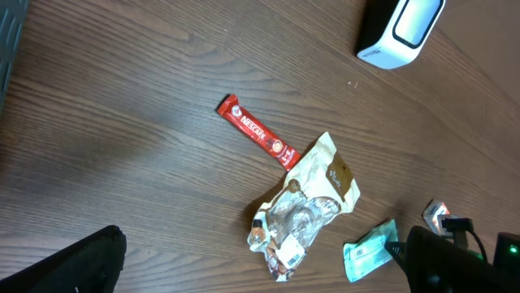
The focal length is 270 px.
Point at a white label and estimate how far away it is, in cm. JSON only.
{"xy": [291, 251], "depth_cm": 41.7}
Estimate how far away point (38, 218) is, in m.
0.29
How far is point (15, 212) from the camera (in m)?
0.28
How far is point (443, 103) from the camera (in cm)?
58.9
